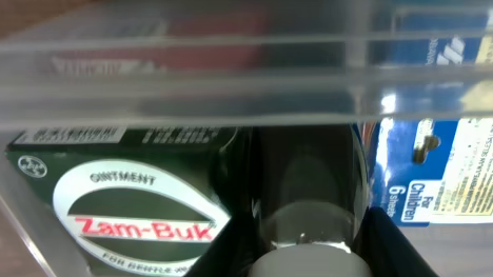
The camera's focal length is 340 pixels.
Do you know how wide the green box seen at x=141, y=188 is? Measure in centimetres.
5.6
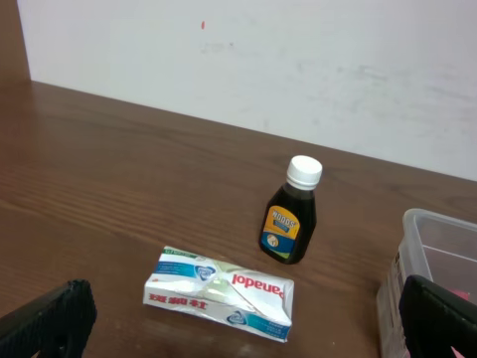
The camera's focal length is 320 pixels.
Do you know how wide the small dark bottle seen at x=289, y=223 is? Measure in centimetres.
4.6
